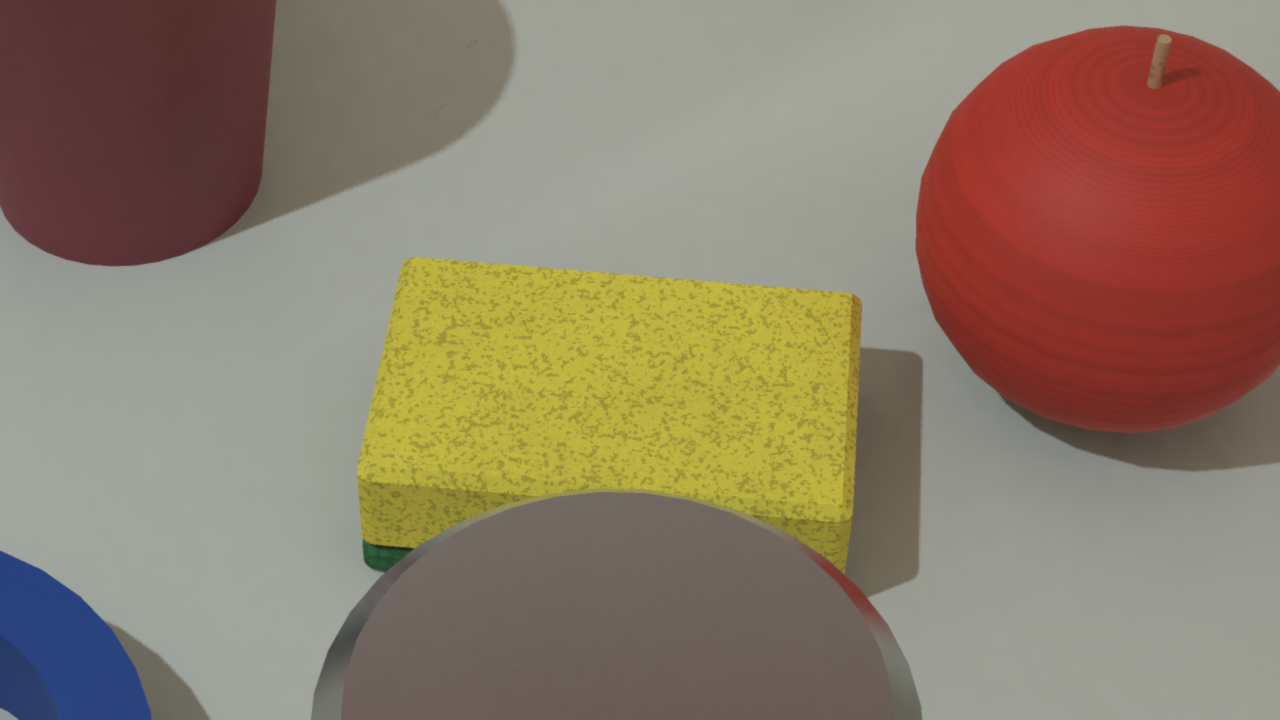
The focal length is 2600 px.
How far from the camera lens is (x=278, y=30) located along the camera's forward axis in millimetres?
567

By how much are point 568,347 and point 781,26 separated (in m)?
0.136

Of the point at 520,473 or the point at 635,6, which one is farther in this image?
the point at 635,6

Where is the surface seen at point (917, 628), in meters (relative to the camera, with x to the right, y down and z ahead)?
(0.049, 0.047, 0.458)

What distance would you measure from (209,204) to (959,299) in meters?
0.151

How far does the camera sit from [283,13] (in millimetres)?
571

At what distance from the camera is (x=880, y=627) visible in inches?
12.66

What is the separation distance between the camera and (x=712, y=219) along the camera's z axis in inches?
20.83

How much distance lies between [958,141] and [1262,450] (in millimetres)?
86

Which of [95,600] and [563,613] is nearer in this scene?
[563,613]

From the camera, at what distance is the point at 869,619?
321mm

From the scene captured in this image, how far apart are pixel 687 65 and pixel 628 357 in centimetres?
11.7

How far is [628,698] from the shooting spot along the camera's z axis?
0.310m

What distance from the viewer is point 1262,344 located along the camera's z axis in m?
0.455

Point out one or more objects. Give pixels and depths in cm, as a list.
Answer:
- sponge (608, 399): 45.7 cm

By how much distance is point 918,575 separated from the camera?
46.6 cm

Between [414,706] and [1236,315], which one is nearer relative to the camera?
[414,706]

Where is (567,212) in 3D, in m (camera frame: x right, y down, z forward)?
(-0.015, -0.030, 0.529)
